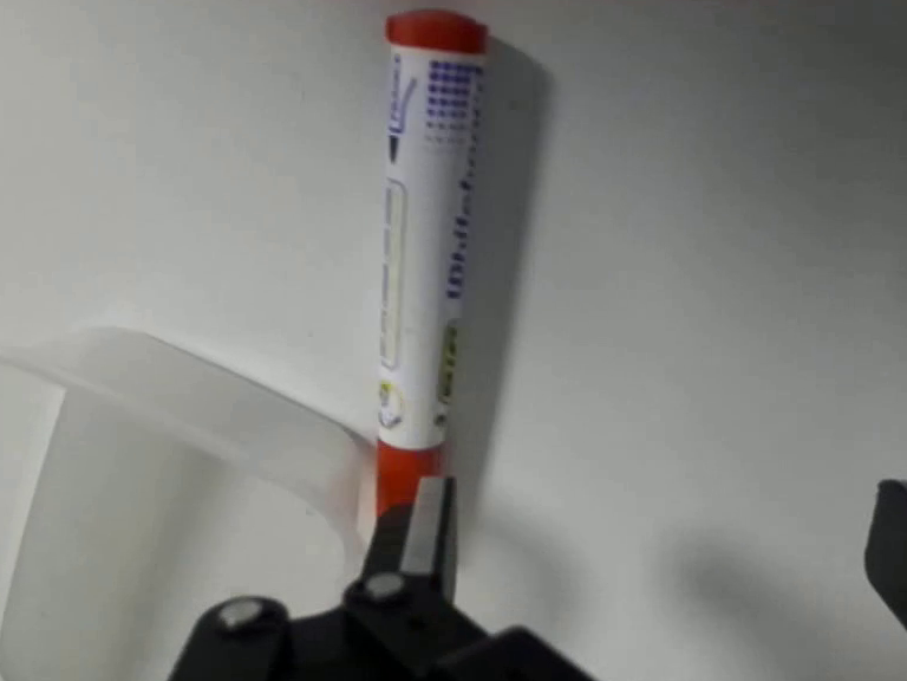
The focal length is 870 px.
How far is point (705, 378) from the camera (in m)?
0.224
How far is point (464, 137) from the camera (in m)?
0.198
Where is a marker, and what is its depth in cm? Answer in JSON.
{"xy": [437, 38], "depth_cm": 18.4}
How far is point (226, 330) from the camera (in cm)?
22.5
